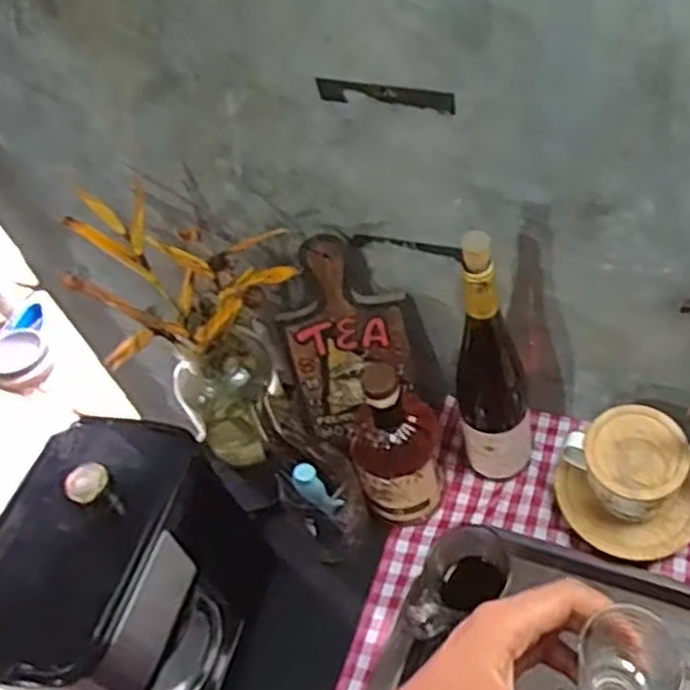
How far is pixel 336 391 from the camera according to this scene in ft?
2.77

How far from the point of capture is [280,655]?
752mm

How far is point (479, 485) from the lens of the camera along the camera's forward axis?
2.739 ft

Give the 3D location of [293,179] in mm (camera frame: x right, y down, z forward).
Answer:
(-45, -162, 712)

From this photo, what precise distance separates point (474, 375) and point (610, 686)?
36.5 centimetres

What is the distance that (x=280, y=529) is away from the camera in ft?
2.75

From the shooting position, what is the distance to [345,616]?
2.517 feet

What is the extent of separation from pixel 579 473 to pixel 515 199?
325 mm

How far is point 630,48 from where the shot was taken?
0.47m

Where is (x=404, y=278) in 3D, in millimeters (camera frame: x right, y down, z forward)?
(67, -72, 760)

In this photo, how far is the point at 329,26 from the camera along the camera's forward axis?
0.55m

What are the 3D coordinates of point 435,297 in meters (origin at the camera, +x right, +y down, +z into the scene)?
(0.099, -0.052, 0.760)

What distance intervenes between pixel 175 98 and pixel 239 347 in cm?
26.0

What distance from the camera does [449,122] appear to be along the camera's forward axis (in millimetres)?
583

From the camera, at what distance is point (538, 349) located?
0.79 m

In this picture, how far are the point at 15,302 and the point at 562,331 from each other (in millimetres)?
1974
